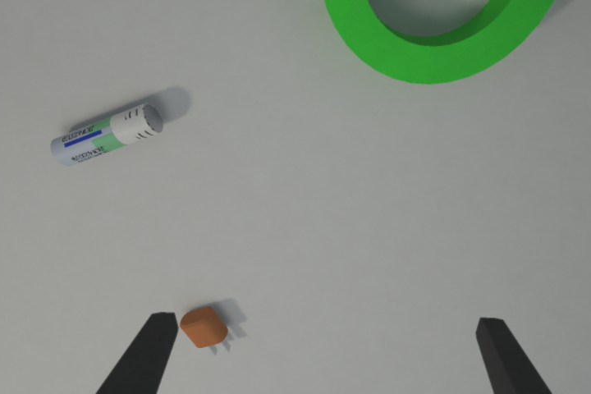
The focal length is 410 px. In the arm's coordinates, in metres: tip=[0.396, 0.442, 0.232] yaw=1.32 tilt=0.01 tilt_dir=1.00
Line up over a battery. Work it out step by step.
Battery: pixel (107, 135)
Going straight down, the gripper lands at: (326, 130)
Gap right in the image: about -0.126 m
Gap up in the image: about 0.005 m
Image right, in the arm's axes = (cos(yaw), sin(yaw)) = (cos(1.32), sin(1.32)) = (0.248, 0.969)
Image up, in the arm's axes = (-sin(yaw), cos(yaw)) = (-0.969, 0.248)
Move = gap right * image right + gap up * image up = -0.126 * (0.248, 0.969) + 0.005 * (-0.969, 0.248) = (-0.036, -0.121) m
Goal = tip + move = (0.396, 0.442) + (-0.036, -0.121) = (0.360, 0.321) m
Distance to move = sqrt((-0.036)^2 + (-0.121)^2) = 0.126 m
Lined up to begin with (within 0.02 m)? 0.126 >= 0.02, so no
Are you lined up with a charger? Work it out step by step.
Charger: pixel (205, 329)
Going straight down, the gripper lands at: (326, 130)
Gap right in the image: about -0.095 m
Gap up in the image: about -0.162 m
Image right, in the arm's axes = (cos(yaw), sin(yaw)) = (cos(1.32), sin(1.32)) = (0.248, 0.969)
Image up, in the arm's axes = (-sin(yaw), cos(yaw)) = (-0.969, 0.248)
Move = gap right * image right + gap up * image up = -0.095 * (0.248, 0.969) + (-0.162) * (-0.969, 0.248) = (0.133, -0.132) m
Goal = tip + move = (0.396, 0.442) + (0.133, -0.132) = (0.529, 0.310) m
Distance to move = sqrt(0.133^2 + (-0.132)^2) = 0.187 m
Lined up (within 0.02 m)? 0.187 >= 0.02, so no
